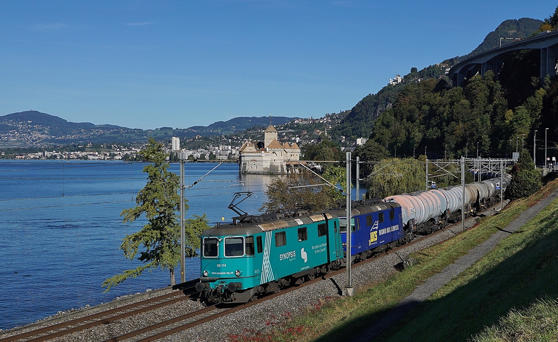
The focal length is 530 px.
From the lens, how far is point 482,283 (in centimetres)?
1995

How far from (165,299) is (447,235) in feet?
84.7

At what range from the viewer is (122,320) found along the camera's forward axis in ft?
60.3

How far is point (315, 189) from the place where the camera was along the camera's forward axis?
6139cm

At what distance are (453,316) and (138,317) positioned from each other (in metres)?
10.6

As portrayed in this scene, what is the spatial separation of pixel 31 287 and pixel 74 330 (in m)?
30.3

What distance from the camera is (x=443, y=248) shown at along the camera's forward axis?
34.4 m

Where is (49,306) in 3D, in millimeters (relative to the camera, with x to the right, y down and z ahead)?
(-16318, 9597, 37826)

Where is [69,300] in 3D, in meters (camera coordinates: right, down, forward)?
(-15.49, 9.54, 39.40)

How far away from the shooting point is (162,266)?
105 feet

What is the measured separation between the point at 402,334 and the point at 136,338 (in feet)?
27.2

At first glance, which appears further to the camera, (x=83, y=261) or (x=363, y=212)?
(x=83, y=261)

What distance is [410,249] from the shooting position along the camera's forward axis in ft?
113

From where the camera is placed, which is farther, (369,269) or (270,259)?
(369,269)

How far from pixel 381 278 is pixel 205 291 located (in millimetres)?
10440

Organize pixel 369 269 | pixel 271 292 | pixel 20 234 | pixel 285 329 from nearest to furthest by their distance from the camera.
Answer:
pixel 285 329 → pixel 271 292 → pixel 369 269 → pixel 20 234

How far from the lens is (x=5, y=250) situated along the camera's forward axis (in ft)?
187

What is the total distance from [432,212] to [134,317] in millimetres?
27866

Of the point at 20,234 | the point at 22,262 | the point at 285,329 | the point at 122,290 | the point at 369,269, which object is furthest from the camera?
the point at 20,234

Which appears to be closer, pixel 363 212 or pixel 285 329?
pixel 285 329

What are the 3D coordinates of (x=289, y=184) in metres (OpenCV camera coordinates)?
(1.15, 1.48, 57.91)

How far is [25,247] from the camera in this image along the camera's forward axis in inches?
2302

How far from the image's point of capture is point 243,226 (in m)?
20.9
